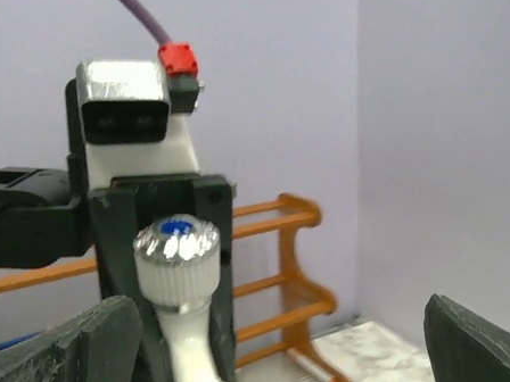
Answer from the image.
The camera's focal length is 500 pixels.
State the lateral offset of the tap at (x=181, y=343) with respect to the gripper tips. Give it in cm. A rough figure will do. Left 5 centimeters
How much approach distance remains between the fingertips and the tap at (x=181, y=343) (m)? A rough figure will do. 0.03 meters
